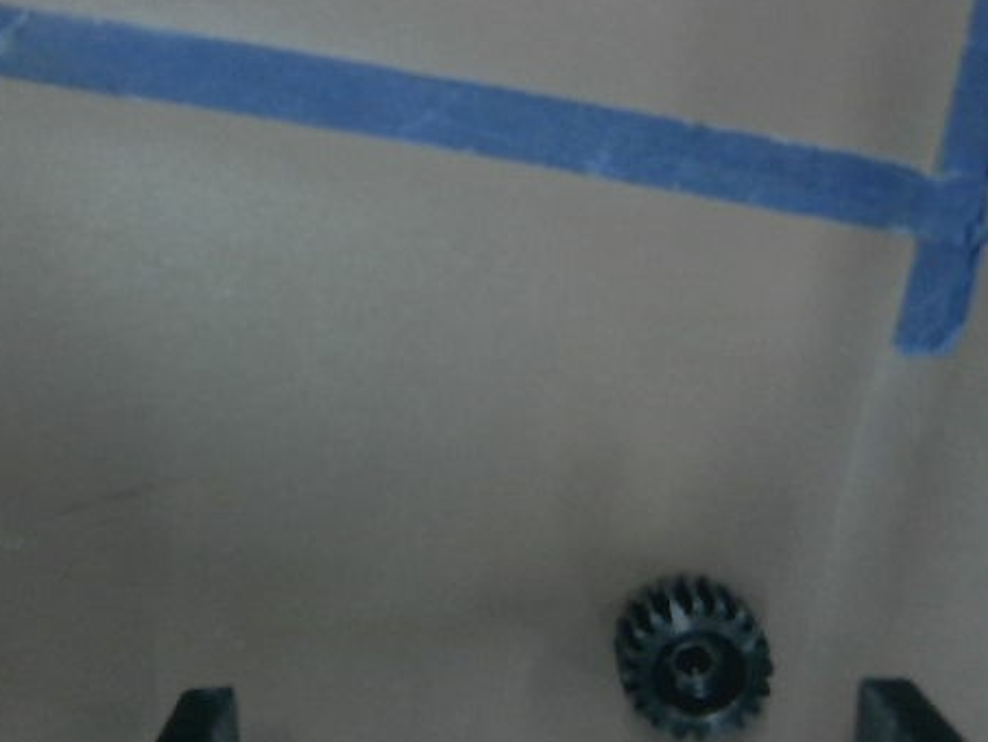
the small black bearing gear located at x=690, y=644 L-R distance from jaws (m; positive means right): 0.02
